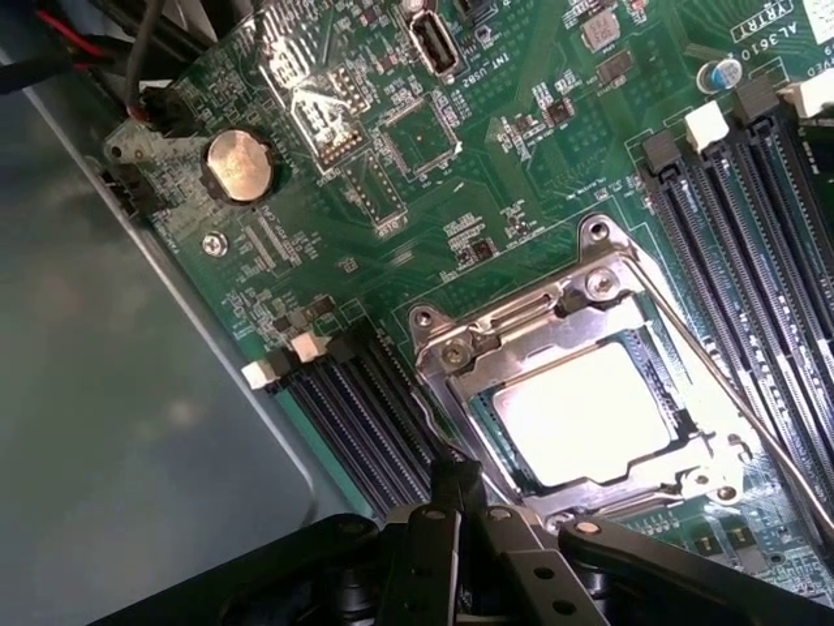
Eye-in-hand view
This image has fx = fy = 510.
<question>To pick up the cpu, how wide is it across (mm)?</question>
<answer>42 millimeters</answer>
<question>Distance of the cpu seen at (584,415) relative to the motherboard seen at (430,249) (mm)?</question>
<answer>67 millimeters</answer>
